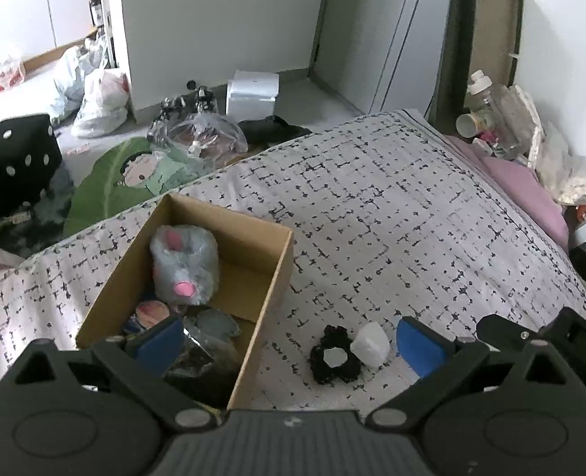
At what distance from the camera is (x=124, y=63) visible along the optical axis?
105.7cm

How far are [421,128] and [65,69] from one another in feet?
4.587

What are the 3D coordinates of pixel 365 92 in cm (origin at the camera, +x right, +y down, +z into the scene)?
(32.4, -64.5, 137.1)

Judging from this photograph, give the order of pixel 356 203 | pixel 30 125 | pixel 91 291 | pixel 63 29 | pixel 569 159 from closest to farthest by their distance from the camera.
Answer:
pixel 91 291
pixel 356 203
pixel 569 159
pixel 30 125
pixel 63 29

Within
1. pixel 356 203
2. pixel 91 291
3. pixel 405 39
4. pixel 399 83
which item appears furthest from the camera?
pixel 399 83

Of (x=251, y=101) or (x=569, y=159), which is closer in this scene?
(x=569, y=159)

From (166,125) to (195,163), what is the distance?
6.65 inches

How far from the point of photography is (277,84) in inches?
50.44

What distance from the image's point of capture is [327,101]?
4.936 feet

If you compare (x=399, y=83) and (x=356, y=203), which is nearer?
(x=356, y=203)

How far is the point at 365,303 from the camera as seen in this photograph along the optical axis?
15.72 inches

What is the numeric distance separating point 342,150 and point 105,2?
4.042ft

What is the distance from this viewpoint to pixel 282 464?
4.7 centimetres

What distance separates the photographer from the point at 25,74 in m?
1.450

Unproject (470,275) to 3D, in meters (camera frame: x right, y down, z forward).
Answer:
(0.259, 0.055, 0.439)

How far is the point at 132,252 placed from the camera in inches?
12.23

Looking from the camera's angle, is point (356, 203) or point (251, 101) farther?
point (251, 101)

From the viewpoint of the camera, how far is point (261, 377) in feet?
1.100

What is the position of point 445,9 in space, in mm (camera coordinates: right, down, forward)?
(526, -792, 872)

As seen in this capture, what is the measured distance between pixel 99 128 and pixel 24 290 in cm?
104.9

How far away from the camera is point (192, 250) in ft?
1.121

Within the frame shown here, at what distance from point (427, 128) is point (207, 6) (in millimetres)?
970

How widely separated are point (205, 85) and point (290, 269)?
3.994 ft
